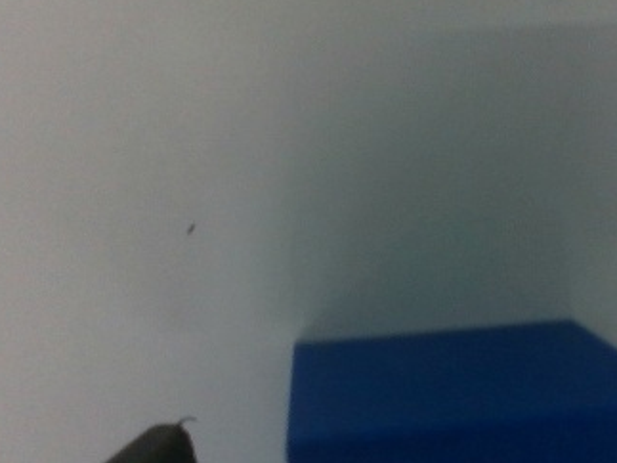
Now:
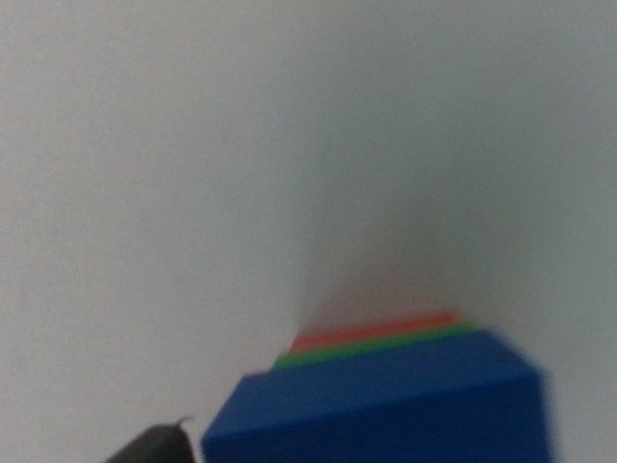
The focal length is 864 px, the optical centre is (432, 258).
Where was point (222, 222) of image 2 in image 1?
out of view
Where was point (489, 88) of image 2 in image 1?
out of view
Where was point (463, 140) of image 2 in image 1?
out of view
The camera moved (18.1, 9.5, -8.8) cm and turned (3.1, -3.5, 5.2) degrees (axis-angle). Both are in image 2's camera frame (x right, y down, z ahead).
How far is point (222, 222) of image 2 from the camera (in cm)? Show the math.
Match in image 1: out of view, so can't triangulate
Depth ≈ 26.0 cm
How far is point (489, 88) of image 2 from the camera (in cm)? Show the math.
Match in image 1: out of view, so can't triangulate
Depth ≈ 26.5 cm
